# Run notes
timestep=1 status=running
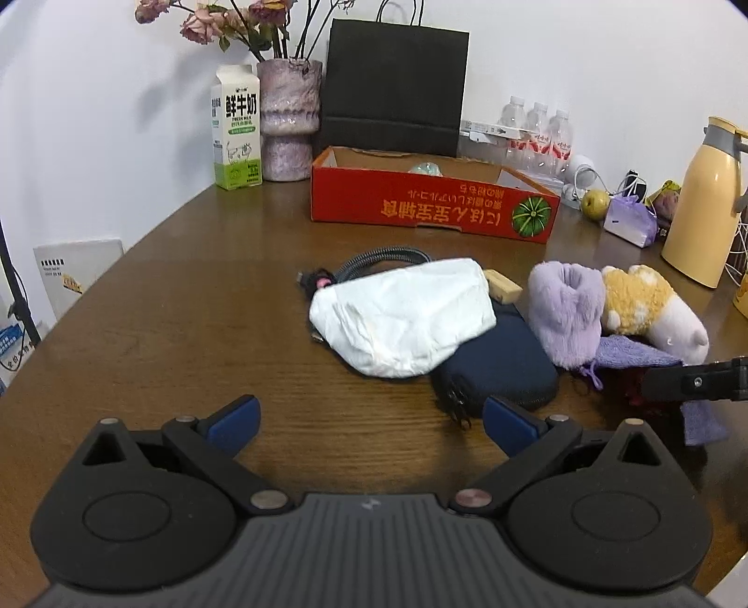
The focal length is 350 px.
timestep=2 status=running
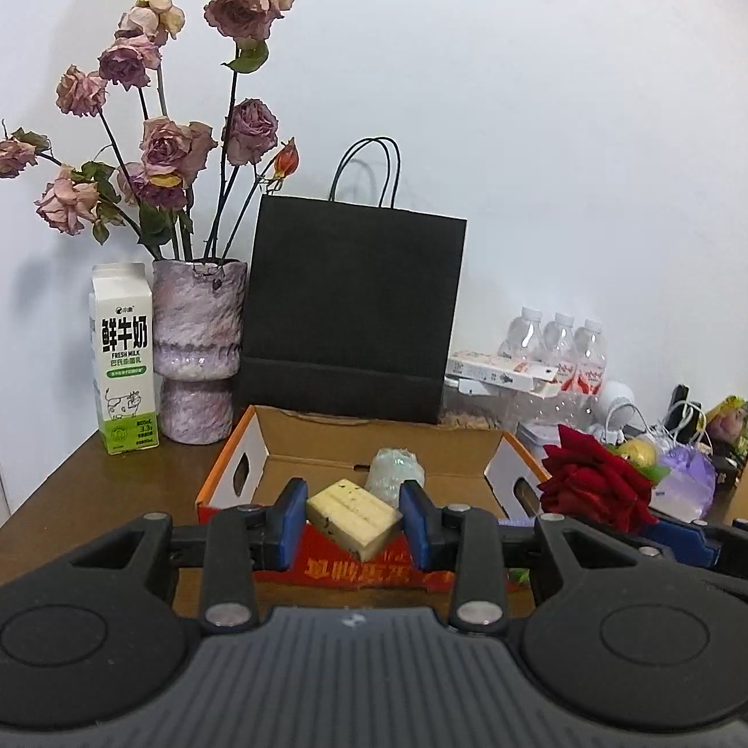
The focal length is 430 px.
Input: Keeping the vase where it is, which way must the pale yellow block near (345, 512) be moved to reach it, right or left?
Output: left
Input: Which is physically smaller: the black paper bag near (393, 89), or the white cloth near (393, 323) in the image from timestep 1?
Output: white cloth
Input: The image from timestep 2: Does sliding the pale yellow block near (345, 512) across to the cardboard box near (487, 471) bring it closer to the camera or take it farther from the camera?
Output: farther
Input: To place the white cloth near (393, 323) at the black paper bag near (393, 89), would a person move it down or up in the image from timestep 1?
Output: up
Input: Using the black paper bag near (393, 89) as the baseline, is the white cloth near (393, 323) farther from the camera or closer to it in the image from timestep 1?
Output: closer
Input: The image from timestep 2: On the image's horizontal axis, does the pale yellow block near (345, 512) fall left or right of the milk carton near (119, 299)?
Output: right
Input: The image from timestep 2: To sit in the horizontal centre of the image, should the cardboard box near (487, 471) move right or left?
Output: left
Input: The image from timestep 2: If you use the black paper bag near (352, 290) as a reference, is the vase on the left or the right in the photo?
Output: left
